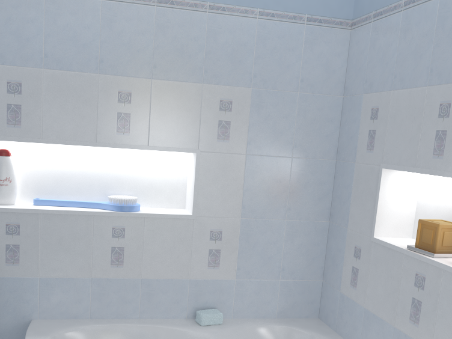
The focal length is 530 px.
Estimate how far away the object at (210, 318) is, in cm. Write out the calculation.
Opposite edges: (195, 318), (223, 316)
Actual span ≈ 14.7 cm
Apparent span = √((223 - 195)² + (318 - 316)²) = 28 px
Distance from the camera = focal length × actual span / apparent span = 530 × 14.7 / 28 = 278.2 cm
